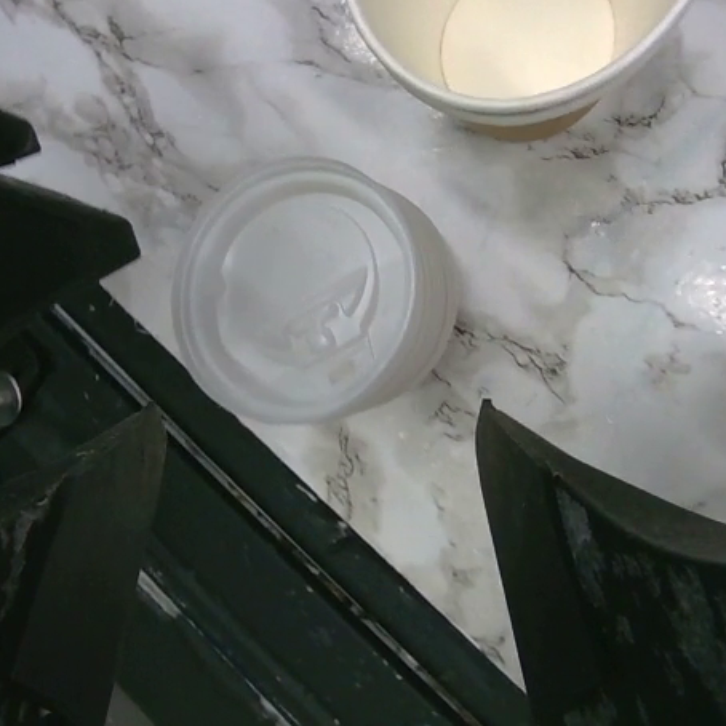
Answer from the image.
Which way does the paper cup travel if it's shoved outward, away from the photo's middle, left or right?
Answer:
right
Does nudging the lid on its right side, as the camera sees it, move it closer or farther, relative to the paper cup?
Answer:
farther
Reading the picture as a north-up map, is the paper cup further north than the lid?
Answer:
yes
